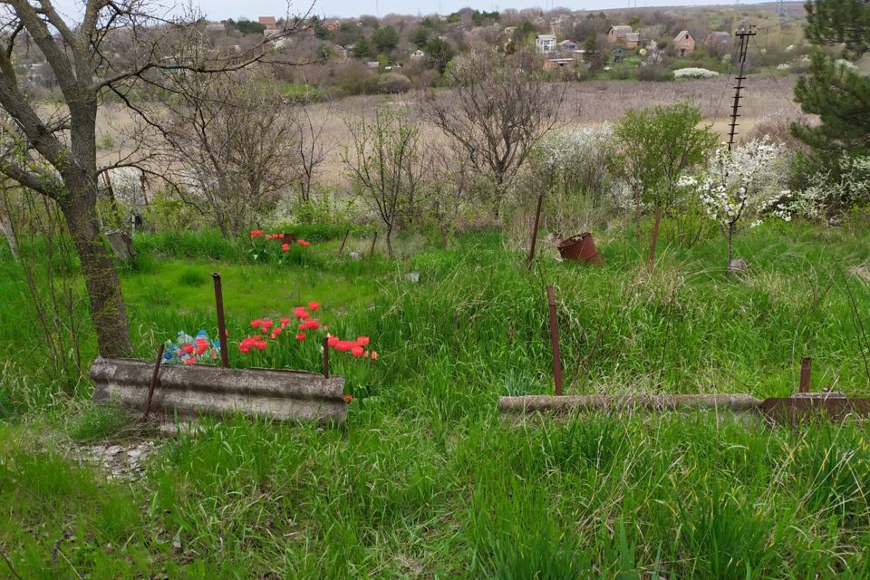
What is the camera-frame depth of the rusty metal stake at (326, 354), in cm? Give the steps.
Edges: (325, 336), (326, 377)
Actual size across the line of sight: about 24.9 cm
Size in the image = sqrt((326 - 325)^2 + (377 - 336)^2) = 41 px
Focal length: about 590 px
Depth = focal length * actual size / size in the image = 590 * 24.9 / 41 = 358.3 cm
